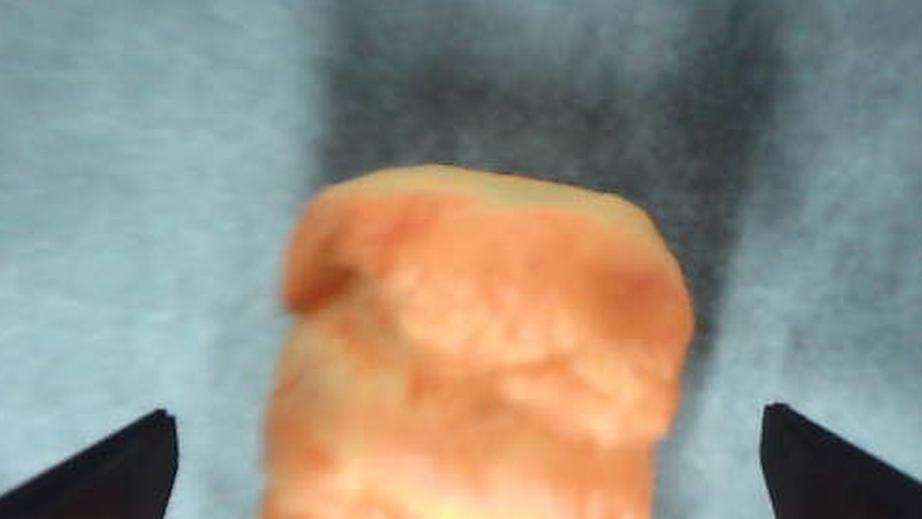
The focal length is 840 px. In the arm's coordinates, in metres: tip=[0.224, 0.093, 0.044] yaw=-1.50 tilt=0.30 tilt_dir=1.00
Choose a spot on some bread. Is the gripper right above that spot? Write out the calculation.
Bread: pixel (473, 424)
Going straight down, the gripper lands at: (475, 434)
Error right in the picture ≈ 0.004 m
Error up in the picture ≈ 0.010 m
Picture right, in the arm's axes = (cos(yaw), sin(yaw)) = (cos(-1.50), sin(-1.50)) = (0.071, -0.997)
Picture up, in the arm's axes = (-sin(yaw), cos(yaw)) = (0.997, 0.071)
Move = error right * picture right + error up * picture up = 0.004 * (0.071, -0.997) + 0.010 * (0.997, 0.071) = (0.010, -0.003) m
Goal = tip + move = (0.224, 0.093) + (0.010, -0.003) = (0.234, 0.090) m
Length of the move = sqrt(0.010^2 + (-0.003)^2) = 0.010 m
Lined up (within 0.02 m)? 0.010 < 0.02, so yes
